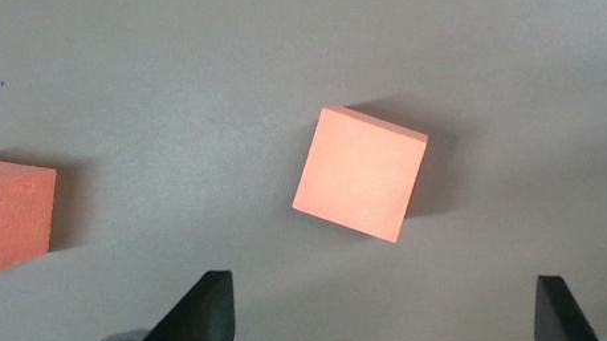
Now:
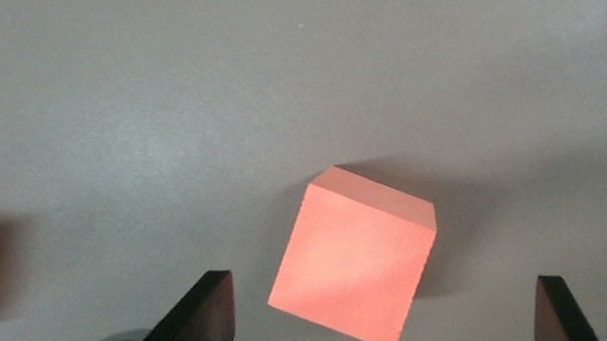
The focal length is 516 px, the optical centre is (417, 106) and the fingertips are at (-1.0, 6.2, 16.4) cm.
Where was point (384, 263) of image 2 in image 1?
[385, 176]
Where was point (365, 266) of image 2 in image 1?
[369, 178]
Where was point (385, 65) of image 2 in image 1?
[383, 23]
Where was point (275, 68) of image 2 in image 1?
[291, 27]
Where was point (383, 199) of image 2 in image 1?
[384, 131]
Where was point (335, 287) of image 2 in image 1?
[346, 193]
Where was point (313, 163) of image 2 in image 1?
[325, 105]
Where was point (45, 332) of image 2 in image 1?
[109, 256]
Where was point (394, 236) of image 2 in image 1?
[393, 157]
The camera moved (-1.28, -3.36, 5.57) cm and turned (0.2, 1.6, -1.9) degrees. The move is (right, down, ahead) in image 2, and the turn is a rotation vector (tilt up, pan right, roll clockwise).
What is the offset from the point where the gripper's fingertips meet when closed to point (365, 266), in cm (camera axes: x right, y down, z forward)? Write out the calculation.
Match in image 1: (369, 178)
Lens distortion: small
Corrected for the turn = (369, 178) rotated by (-0.2, -1.6, 1.9) degrees = (352, 178)
Disparity in y = 178 - 266 = -88 px
Pixels from centre = 178 - 106 = 72 px
Depth = (focal length × move down - pixels from centre × move ahead) / disparity = (516 × (-3.36) - 72 × 5.57) / (-88) = (-1733.76 - 401.04) / (-88) = -2134.8 / (-88) = 24.3 cm
Right of the camera = (x - centre x) × depth / focal length = (365 - 417) × 24.3 / 516 = -2.4 cm
Down from the camera = (y - centre y) × depth / focal length = (266 - 106) × 24.3 / 516 = 7.5 cm
From the fingertips = (right, down, depth) - fingertips = (-2.4, 7.5, 24.3) - (-1.0, 6.2, 16.4) = (-1.4, 1.3, 7.9) cm
Between the fingers? no
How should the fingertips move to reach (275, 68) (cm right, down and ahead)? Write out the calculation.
Match in image 1: (291, 27)
Lens distortion: small
Corrected for the turn = (291, 27) rotated by (-0.2, -1.6, 1.9) degrees = (278, 24)
Disparity in y = 24 - 68 = -44 px
Pixels from centre = 24 - 106 = -82 px
Depth = (focal length × move down - pixels from centre × move ahead) / disparity = (516 × (-3.36) - (-82) × 5.57) / (-44) = (-1733.76 - (-456.74)) / (-44) = -1277.02 / (-44) = 29.0 cm
Right of the camera = (x - centre x) × depth / focal length = (275 - 417) × 29.0 / 516 = -8.0 cm
Down from the camera = (y - centre y) × depth / focal length = (68 - 106) × 29.0 / 516 = -2.1 cm
From the fingertips = (right, down, depth) - fingertips = (-8.0, -2.1, 29.0) - (-1.0, 6.2, 16.4) = (-7.0, -8.3, 12.6) cm
Between the fingers? no
